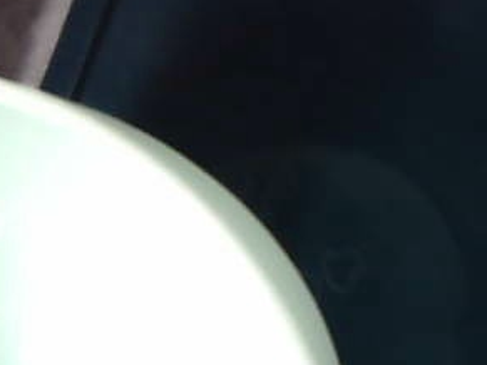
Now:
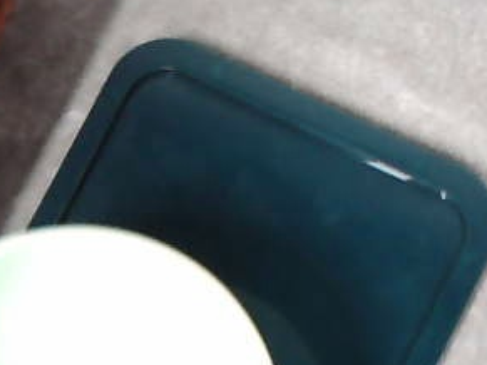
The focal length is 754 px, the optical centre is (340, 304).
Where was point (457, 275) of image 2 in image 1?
out of view
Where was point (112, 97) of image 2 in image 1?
out of view
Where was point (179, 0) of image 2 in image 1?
out of view
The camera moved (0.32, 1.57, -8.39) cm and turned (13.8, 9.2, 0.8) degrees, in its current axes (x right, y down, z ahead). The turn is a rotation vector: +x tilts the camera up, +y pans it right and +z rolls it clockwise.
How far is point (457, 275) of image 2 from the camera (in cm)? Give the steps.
Match in image 1: out of view, so can't triangulate
Depth by eye ≈ 27.3 cm
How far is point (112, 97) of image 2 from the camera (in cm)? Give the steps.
Match in image 1: out of view, so can't triangulate
Depth by eye ≈ 29.3 cm
